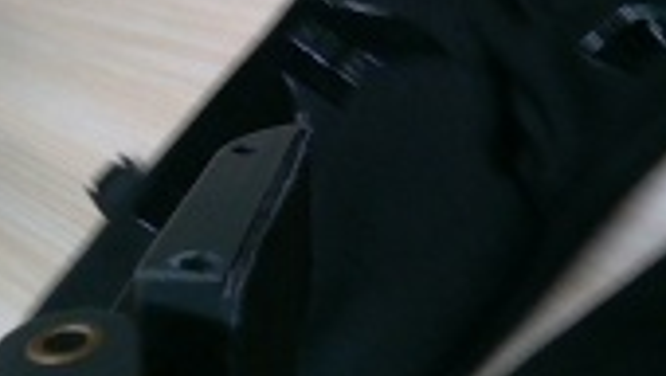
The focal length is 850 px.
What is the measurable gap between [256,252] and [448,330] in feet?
0.28

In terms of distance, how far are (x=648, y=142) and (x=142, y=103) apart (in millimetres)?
137

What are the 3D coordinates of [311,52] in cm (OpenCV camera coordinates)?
(-0.5, -3.2, 19.8)

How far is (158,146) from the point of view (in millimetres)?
226

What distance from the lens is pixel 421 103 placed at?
6.83 inches

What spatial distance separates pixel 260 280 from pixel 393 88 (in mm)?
107

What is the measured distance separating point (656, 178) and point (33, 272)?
0.16m

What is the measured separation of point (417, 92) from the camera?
17.5cm

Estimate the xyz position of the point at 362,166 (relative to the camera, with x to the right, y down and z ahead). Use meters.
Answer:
(0.006, -0.005, 0.175)

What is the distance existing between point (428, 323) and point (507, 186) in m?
0.03

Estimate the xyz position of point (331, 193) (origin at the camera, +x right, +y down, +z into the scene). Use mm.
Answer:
(0, 1, 177)

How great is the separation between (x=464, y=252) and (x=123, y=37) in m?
0.14

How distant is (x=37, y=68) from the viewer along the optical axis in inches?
10.33

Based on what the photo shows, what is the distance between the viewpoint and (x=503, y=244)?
0.509 ft

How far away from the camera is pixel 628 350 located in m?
0.14

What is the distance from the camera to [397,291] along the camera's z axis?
0.16 meters

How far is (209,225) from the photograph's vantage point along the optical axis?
0.08m

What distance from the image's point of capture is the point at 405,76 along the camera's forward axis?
0.585 ft
